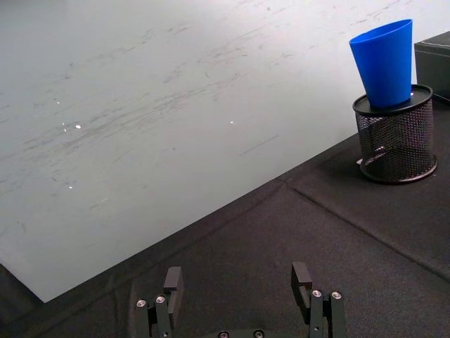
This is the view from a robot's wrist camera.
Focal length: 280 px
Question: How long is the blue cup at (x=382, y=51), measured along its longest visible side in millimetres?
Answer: 94 mm.

